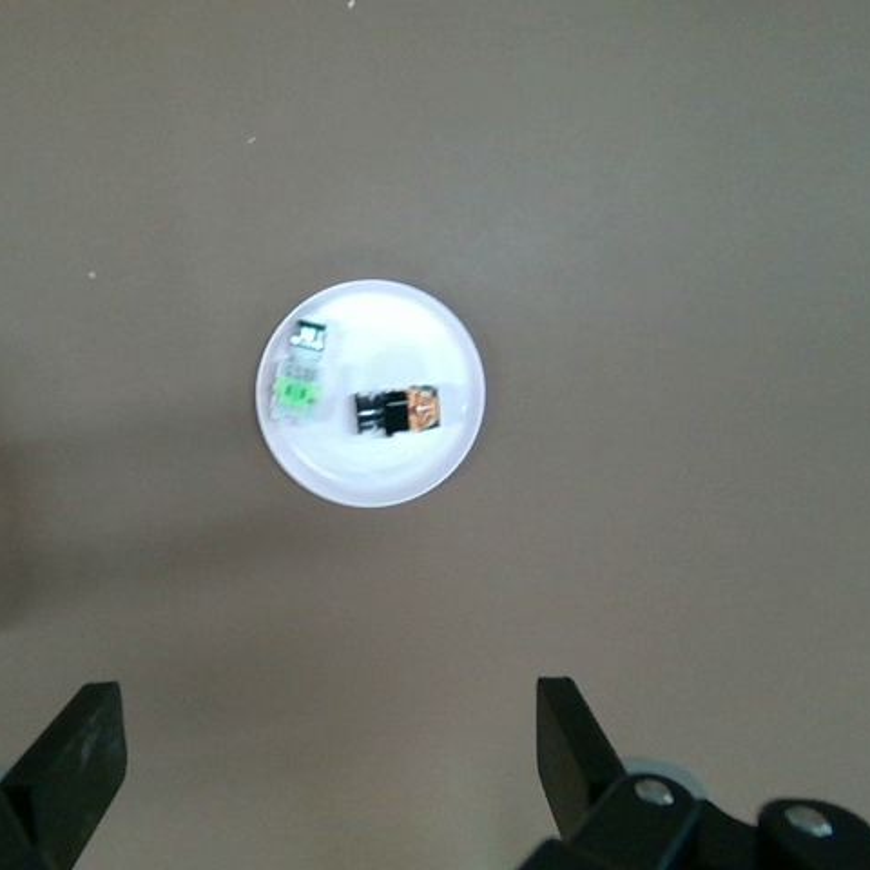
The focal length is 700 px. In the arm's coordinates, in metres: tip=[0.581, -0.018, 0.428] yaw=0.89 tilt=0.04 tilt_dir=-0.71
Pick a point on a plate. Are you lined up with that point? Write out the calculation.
Plate: at (394, 339)
Going straight down, the gripper lands at: (358, 431)
Error right in the image ≈ 0.029 m
Error up in the image ≈ 0.077 m
Image right, in the arm's axes = (cos(yaw), sin(yaw)) = (cos(0.89), sin(0.89)) = (0.629, 0.777)
Image up, in the arm's axes = (-sin(yaw), cos(yaw)) = (-0.777, 0.629)
Move = error right × image right + error up × image up = 0.029 × (0.629, 0.777) + 0.077 × (-0.777, 0.629) = (-0.042, 0.071) m
Target = tip + move = (0.581, -0.018) + (-0.042, 0.071) = (0.539, 0.053) m
Length of the move = √((-0.042)² + 0.071²) = 0.082 m
Lined up (within 0.02 m)? 0.082 ≥ 0.02, so no
